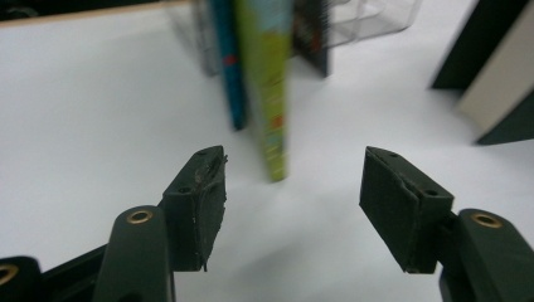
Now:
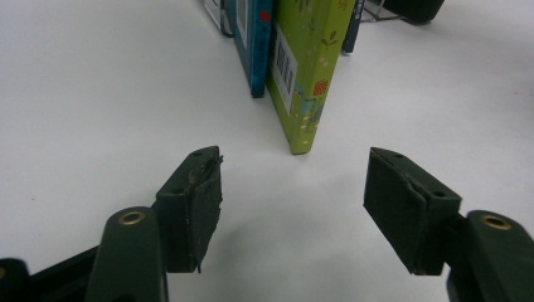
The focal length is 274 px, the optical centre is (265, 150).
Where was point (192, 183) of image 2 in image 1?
on the gripper
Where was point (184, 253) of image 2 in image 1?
on the gripper
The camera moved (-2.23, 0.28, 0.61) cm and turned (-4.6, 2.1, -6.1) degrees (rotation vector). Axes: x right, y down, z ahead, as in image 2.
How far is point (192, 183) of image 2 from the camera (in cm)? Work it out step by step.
In image 1: it moves with the camera, so can't triangulate
Estimated depth ~ 7.4 cm
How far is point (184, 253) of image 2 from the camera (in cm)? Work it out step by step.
In image 1: it moves with the camera, so can't triangulate
Estimated depth ~ 7.2 cm
